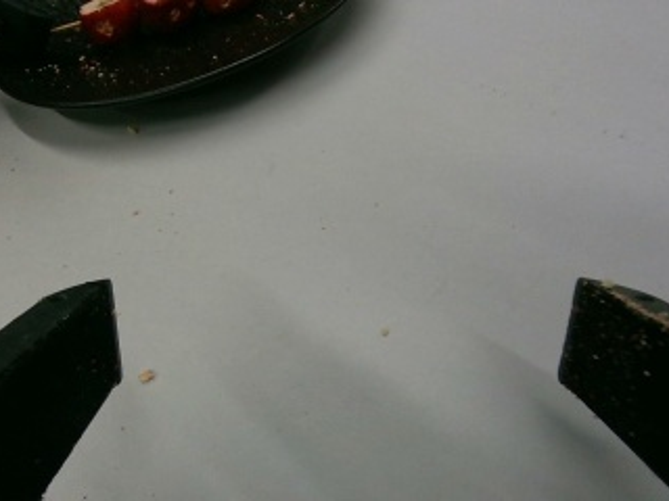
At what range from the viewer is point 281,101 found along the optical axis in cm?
19.3

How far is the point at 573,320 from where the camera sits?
8.4 cm

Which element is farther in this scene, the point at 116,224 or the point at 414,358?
the point at 116,224

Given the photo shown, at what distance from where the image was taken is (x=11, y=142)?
0.206 m

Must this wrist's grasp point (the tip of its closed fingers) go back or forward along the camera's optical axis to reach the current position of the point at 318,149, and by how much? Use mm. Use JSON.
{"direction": "forward", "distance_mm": 59}

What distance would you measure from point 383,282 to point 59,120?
0.184 metres

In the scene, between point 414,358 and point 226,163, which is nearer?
point 414,358

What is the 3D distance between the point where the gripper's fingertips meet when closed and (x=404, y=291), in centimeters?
2.9

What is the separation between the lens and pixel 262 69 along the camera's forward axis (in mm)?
209

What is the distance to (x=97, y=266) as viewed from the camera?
0.504 ft

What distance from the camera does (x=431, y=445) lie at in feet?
0.353

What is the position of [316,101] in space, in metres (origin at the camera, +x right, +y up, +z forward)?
(-0.008, 0.062, 0.189)

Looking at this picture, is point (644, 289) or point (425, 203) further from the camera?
point (425, 203)

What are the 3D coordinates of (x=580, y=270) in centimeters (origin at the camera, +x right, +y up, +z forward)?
(6.6, -0.5, 12.9)

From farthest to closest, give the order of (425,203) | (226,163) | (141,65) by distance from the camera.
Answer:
(141,65), (226,163), (425,203)

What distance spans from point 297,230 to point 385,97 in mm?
72

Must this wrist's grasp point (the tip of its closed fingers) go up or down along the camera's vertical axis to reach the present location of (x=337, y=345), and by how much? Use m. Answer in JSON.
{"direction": "down", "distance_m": 0.020}

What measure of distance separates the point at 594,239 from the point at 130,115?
0.628ft

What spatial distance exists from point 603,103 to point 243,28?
0.154 metres

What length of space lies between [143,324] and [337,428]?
0.224ft

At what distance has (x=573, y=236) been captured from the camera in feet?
0.442

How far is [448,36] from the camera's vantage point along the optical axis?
20.1 centimetres

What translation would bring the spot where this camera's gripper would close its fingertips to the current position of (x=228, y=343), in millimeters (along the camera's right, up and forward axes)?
(-30, -21, 17)

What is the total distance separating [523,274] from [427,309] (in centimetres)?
2.8

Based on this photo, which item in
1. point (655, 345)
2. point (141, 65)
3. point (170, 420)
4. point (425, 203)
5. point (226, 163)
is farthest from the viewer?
point (141, 65)

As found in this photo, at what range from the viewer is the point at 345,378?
0.391ft

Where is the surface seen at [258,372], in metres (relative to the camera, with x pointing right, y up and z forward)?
(-0.021, -0.034, 0.123)
